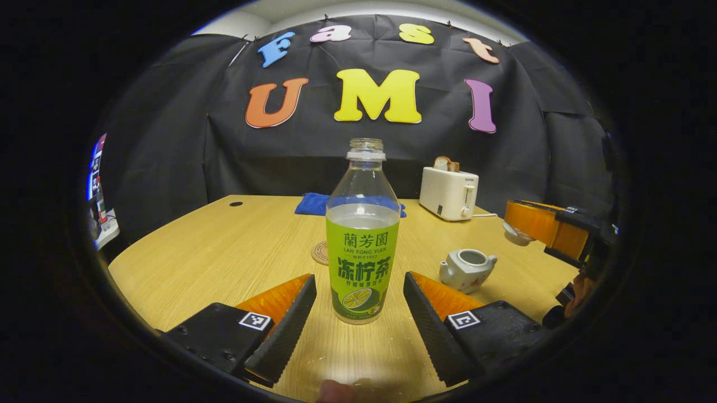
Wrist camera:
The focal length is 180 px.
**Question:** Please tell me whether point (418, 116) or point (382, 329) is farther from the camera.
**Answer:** Point (418, 116)

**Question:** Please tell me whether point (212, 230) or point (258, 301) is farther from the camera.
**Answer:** Point (212, 230)

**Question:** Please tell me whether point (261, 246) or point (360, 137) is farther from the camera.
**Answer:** Point (360, 137)

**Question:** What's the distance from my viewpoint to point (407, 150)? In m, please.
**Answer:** 0.601 metres

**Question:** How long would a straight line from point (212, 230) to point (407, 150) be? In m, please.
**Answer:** 0.671 metres

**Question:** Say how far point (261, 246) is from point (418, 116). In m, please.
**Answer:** 0.675 metres

